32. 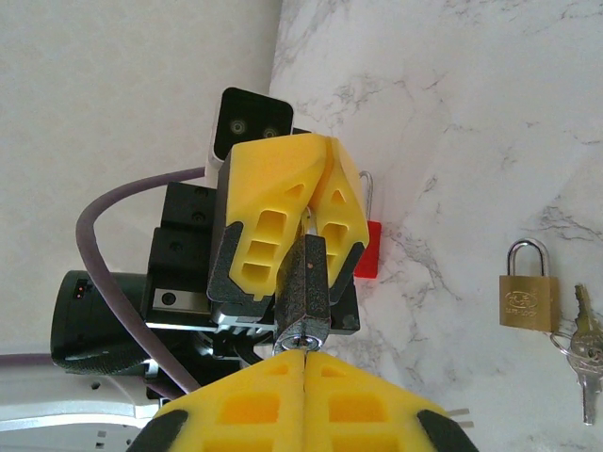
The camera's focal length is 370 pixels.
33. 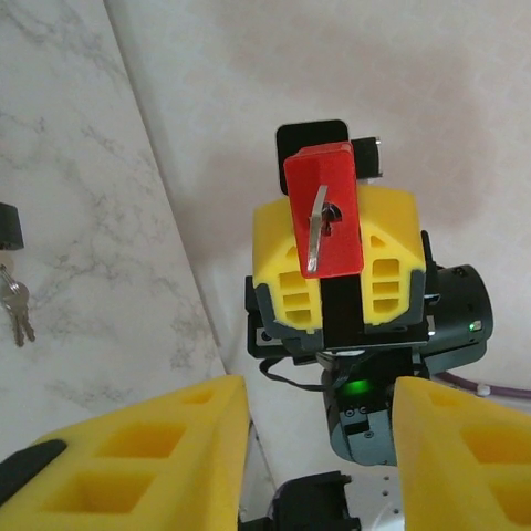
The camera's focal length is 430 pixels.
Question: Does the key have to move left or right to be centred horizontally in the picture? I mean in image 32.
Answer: left

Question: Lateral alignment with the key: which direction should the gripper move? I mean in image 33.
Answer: left

